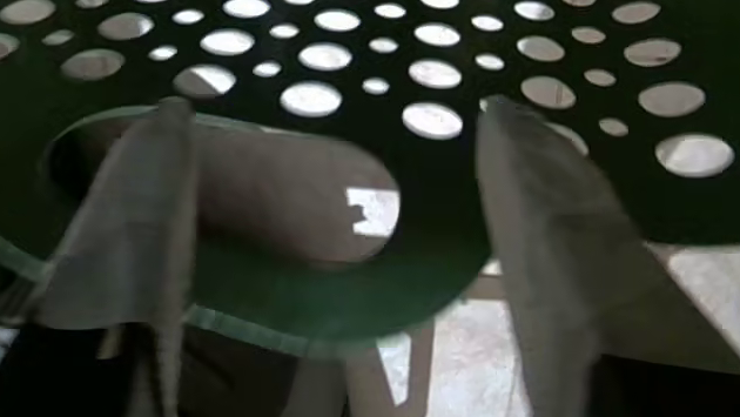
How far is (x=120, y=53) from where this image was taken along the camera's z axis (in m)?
0.27

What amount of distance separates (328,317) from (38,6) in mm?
188

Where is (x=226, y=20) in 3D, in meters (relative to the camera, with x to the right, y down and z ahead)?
(-0.056, -0.073, 0.291)

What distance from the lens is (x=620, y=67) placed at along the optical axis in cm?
28.9

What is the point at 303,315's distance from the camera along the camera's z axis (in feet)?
0.63

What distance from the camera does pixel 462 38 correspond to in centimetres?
30.0

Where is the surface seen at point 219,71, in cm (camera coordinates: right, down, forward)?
(-5.3, -4.8, 26.3)

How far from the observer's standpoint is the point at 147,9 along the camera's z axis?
293 millimetres

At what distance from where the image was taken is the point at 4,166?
210mm

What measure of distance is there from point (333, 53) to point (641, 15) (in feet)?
0.42

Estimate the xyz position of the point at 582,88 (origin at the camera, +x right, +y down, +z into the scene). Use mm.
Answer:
(73, -42, 277)

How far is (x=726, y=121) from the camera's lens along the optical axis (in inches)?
10.00

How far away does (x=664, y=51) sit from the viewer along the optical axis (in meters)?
0.29

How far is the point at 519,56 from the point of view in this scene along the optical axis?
0.958 feet

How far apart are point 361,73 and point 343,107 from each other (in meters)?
0.02
